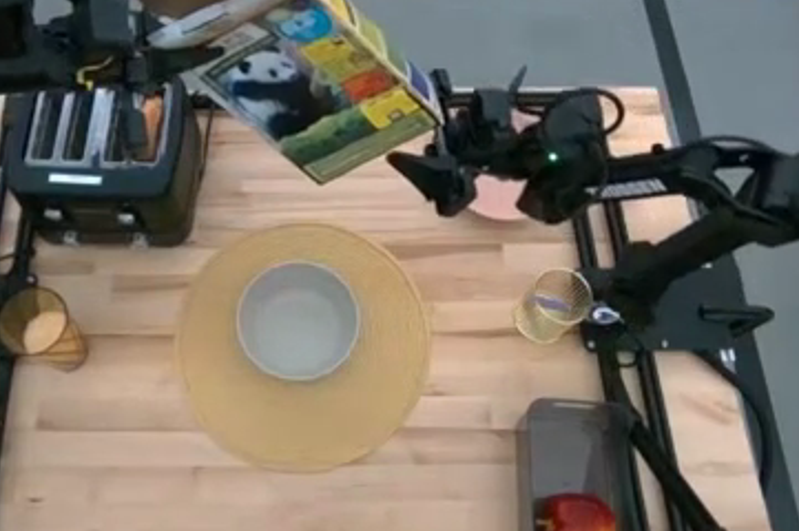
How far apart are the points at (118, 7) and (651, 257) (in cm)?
70.4
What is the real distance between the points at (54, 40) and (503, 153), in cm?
51.4
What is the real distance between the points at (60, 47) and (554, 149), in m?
0.518
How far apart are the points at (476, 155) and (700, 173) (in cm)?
22.8
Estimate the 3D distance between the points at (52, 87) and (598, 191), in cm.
59.7
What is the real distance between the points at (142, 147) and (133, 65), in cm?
7.3
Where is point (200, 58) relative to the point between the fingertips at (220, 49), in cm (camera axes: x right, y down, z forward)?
-1.6, 1.0, -1.1
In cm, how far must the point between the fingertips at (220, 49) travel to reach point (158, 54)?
6.0
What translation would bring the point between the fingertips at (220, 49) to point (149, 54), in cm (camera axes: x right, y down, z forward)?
-5.5, 1.3, -4.2
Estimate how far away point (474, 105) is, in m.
0.795
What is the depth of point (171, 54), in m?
0.611
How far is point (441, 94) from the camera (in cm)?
83.5
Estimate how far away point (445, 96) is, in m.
0.837
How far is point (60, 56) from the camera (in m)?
0.575
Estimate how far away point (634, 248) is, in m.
0.907
